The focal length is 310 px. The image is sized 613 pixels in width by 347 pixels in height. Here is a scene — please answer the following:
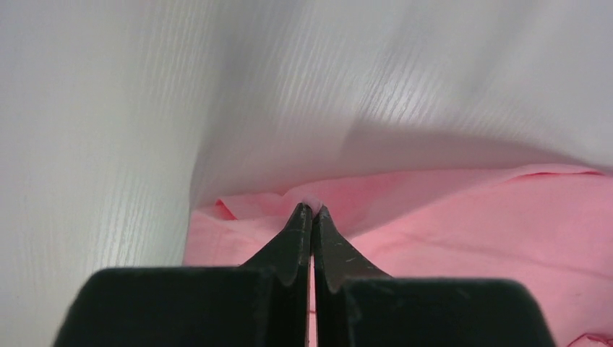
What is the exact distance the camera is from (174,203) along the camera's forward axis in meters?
0.217

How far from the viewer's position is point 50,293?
9.98 inches

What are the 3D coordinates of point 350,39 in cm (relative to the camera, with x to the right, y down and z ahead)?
(2.1, -7.4, 17.2)

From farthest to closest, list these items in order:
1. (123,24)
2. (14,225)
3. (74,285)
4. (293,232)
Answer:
(74,285)
(14,225)
(123,24)
(293,232)

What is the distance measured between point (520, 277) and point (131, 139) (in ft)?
1.100

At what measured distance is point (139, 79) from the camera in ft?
0.576

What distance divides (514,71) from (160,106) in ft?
0.696

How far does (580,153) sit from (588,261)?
0.406ft

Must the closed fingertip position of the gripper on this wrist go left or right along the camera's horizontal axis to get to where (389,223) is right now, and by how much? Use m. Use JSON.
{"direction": "right", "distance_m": 0.058}

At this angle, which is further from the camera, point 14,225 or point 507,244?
point 507,244

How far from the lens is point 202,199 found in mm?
217

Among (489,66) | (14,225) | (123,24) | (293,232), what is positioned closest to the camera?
(293,232)

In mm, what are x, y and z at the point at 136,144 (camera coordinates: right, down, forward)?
(-110, -18, 195)

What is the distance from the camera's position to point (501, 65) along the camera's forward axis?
183mm

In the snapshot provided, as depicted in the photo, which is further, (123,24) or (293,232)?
(123,24)

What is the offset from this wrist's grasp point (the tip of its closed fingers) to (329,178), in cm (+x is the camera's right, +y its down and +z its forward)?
(1.2, -1.6, 6.6)

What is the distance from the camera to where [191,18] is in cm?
16.2

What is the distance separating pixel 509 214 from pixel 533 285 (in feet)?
0.327

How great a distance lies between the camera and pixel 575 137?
0.693ft

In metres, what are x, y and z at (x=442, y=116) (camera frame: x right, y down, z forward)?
(0.083, -0.036, 0.197)

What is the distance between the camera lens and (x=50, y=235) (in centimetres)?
22.4

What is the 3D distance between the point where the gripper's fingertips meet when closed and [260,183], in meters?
0.075

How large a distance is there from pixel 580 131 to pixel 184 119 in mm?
260

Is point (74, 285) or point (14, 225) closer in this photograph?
point (14, 225)

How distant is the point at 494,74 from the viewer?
0.186 m

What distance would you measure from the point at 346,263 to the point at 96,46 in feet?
0.578

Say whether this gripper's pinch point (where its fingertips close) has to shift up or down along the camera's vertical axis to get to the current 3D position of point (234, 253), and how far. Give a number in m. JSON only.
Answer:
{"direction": "down", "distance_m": 0.042}
